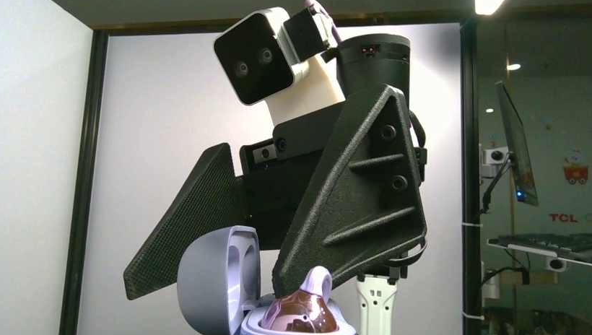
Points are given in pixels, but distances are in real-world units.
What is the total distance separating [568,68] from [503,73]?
47.2cm

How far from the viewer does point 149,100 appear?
91.1 cm

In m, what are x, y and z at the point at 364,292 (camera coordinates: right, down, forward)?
(0.107, 0.194, 0.485)

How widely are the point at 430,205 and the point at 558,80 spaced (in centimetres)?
253.4

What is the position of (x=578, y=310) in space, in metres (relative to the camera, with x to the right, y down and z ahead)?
(2.192, 1.112, 2.410)

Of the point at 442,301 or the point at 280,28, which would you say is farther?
the point at 442,301

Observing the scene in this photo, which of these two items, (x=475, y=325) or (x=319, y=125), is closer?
(x=319, y=125)

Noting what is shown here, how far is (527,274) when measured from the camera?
28.47 inches

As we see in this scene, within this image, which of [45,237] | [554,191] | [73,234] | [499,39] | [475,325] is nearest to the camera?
[475,325]

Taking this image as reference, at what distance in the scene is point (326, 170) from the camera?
4.27 inches

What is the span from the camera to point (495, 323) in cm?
248.2

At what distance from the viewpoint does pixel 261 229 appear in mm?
176

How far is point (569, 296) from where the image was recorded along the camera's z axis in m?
2.43

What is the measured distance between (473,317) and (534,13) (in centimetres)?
288.9

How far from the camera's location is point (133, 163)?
35.24 inches

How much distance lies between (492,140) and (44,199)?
2.78 meters

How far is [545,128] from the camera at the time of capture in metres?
2.41

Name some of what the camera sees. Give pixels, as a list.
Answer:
- case (216, 284)
- purple earbud (307, 312)
